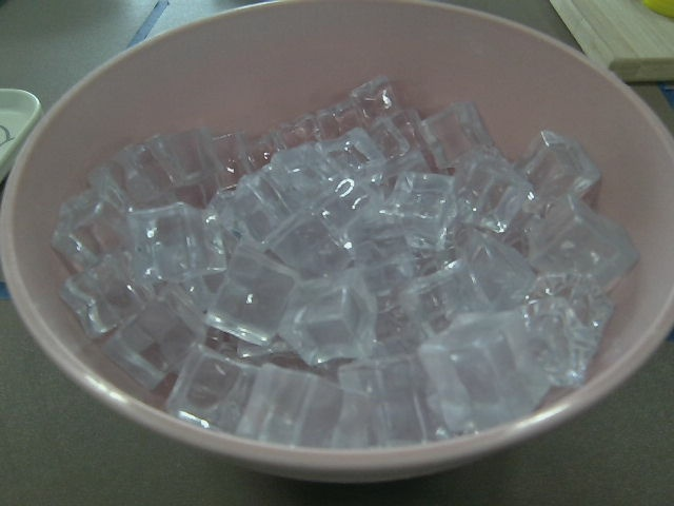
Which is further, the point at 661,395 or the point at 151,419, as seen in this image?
the point at 661,395

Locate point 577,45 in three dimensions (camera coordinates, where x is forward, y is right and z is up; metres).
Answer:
(0.383, 0.188, 0.164)

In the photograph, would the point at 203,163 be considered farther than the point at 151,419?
Yes

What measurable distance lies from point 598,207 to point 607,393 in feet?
0.312

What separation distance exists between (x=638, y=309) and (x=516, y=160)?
9.0cm

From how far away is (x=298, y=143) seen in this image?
0.741ft

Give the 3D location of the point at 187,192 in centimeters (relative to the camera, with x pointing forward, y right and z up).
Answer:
(20.0, -6.1, 2.6)

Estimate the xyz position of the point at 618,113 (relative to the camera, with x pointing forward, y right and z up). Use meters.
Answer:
(0.166, 0.095, 0.048)

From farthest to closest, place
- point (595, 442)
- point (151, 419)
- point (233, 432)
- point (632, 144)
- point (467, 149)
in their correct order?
point (467, 149) → point (595, 442) → point (632, 144) → point (233, 432) → point (151, 419)

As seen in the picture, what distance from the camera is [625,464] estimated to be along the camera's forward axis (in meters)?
0.183

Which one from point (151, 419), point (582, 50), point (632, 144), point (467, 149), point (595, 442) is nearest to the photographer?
point (151, 419)

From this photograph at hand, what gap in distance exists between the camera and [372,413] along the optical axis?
0.407 feet

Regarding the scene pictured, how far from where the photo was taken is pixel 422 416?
0.409ft

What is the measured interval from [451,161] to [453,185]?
29 mm

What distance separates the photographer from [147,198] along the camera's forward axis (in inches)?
7.31

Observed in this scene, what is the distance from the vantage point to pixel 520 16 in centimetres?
41.2

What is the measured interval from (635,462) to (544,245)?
91 mm

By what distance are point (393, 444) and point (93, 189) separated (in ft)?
0.429

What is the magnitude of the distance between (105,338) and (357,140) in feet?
0.414

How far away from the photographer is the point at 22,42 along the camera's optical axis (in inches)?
15.85

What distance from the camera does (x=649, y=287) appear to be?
136 millimetres

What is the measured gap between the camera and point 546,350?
13.0cm

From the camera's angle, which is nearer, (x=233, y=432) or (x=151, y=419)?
(x=151, y=419)
